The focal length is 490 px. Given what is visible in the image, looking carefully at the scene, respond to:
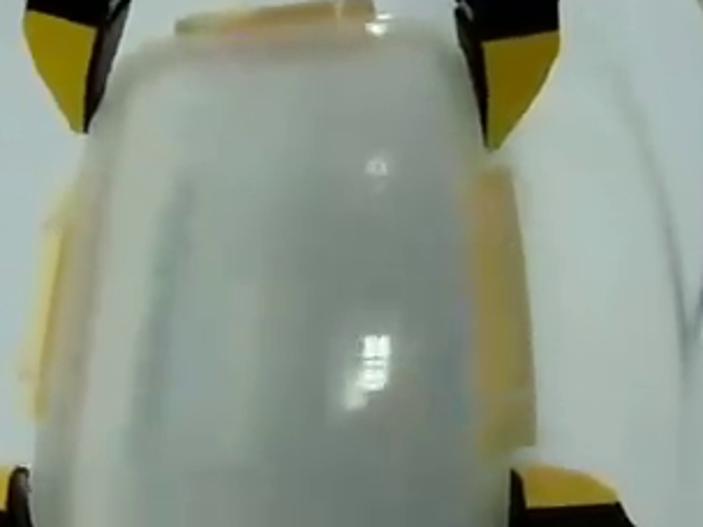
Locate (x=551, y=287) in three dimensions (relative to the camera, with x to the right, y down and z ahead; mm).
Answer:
(76, 9, 174)

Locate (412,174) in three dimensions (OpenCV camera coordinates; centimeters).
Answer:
(2.4, -3.4, 18.7)

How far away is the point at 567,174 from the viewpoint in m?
0.19

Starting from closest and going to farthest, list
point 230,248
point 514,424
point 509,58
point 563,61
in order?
point 509,58 → point 514,424 → point 230,248 → point 563,61

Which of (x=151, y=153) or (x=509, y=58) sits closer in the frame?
(x=509, y=58)

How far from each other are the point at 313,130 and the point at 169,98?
0.06 meters

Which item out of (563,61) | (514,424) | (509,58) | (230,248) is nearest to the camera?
(509,58)

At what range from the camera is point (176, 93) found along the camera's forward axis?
189 mm

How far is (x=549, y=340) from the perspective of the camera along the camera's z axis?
6.61 inches

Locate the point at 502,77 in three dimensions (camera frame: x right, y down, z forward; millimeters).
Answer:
(42, -48, 119)

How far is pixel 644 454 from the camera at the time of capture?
151 millimetres

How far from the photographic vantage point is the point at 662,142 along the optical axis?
193mm

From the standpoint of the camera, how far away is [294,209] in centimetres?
18.4

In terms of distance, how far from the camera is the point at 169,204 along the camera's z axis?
18.1cm

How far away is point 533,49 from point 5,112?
26.6cm

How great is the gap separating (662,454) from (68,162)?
0.944ft

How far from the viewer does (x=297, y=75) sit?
193 mm

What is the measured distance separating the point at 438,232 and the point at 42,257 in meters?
0.17

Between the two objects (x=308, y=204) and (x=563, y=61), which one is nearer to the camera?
(x=308, y=204)

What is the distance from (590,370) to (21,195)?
261mm

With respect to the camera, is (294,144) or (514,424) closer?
(514,424)

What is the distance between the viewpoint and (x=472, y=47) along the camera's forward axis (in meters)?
0.12

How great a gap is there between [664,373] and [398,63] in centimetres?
16.7
